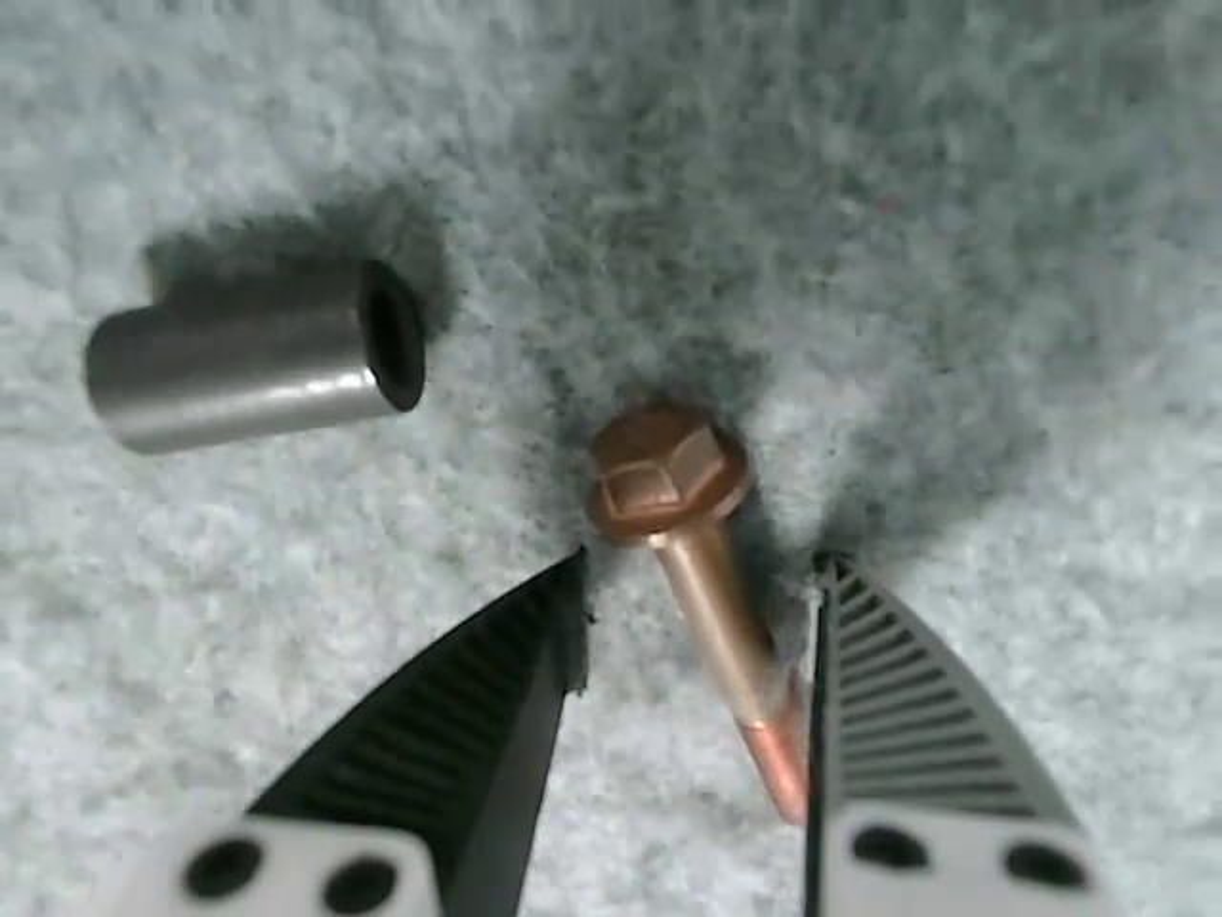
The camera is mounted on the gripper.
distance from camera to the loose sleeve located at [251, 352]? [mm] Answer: About 111mm from the camera.
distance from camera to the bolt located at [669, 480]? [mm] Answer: About 113mm from the camera.
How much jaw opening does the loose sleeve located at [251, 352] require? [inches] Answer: It measures about 0.8in.
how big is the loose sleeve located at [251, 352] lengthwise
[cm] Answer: 4.4cm or so.
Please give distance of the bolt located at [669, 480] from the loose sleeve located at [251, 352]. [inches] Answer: Around 2.2in.
